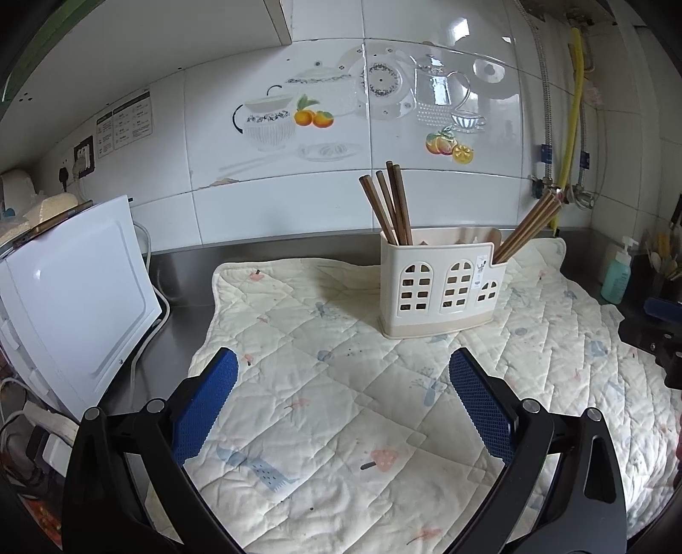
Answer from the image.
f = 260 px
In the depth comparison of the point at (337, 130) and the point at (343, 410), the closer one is the point at (343, 410).
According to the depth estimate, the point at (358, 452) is 8 inches from the camera.
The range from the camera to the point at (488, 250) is 12 inches.
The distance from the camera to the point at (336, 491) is 7 inches.
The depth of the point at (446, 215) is 19 inches.
